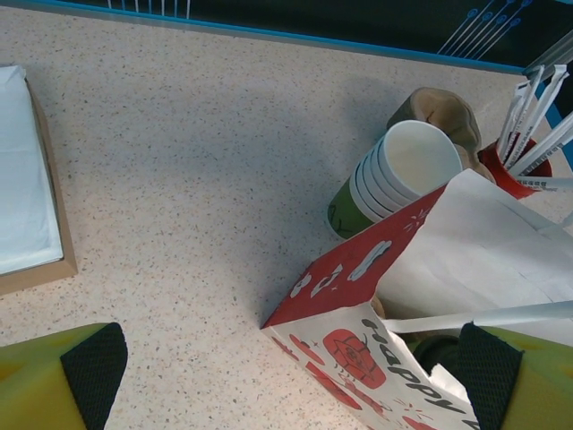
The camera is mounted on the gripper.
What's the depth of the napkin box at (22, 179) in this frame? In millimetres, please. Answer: 324 millimetres
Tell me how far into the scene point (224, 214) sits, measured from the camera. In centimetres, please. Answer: 43.4 centimetres
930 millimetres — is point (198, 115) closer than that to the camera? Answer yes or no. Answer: yes
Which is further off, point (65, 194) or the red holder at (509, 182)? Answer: the red holder at (509, 182)
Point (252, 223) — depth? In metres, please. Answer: 0.441 metres
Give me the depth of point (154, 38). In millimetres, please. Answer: 500 millimetres
